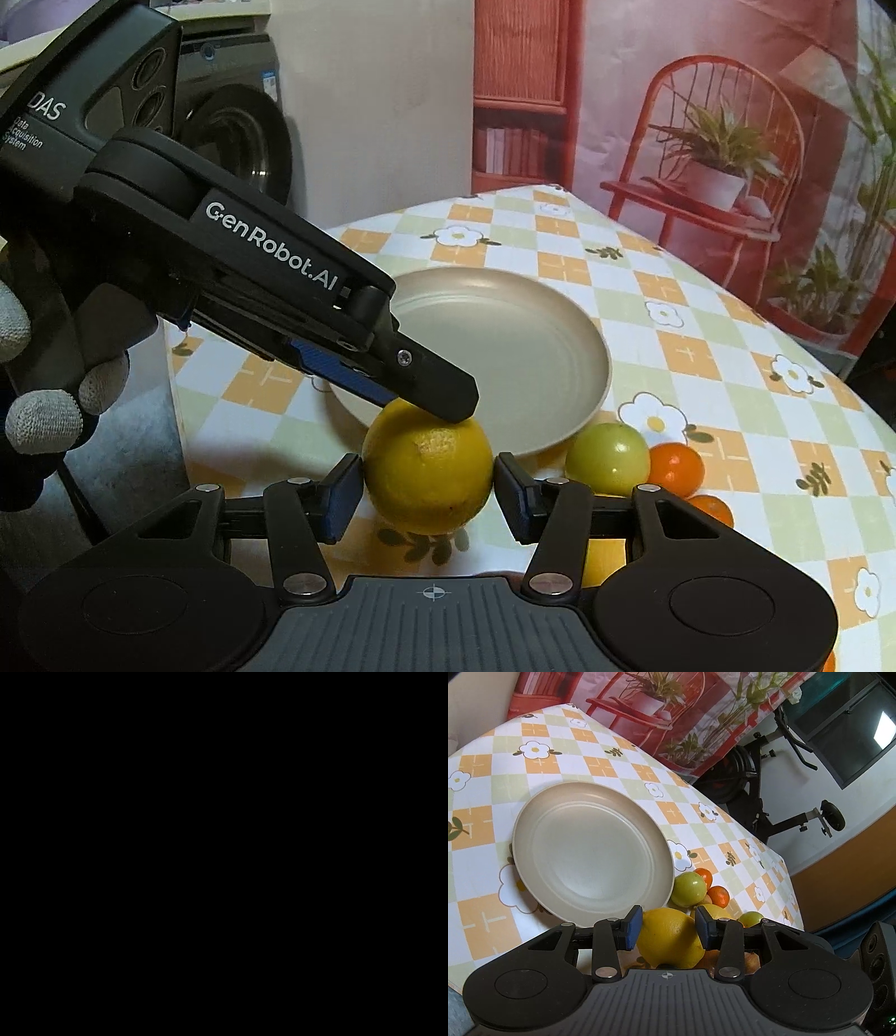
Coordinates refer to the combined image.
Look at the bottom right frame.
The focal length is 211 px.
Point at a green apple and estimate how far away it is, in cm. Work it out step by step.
Pixel: (689, 889)
Endpoints: (685, 907), (694, 871)
Size in the image = √((694 - 685)² + (907 - 871)²) = 37 px
True size ≈ 4.7 cm
Depth = focal length · true size / size in the image = 211 · 4.7 / 37 = 26.8 cm
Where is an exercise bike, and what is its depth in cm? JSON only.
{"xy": [754, 772], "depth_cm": 122.0}
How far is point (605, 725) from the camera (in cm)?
71.0
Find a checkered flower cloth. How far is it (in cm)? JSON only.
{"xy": [560, 745], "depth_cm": 29.8}
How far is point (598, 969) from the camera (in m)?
0.062
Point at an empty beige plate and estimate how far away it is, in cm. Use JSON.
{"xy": [588, 851], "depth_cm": 23.4}
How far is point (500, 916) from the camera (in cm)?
14.1
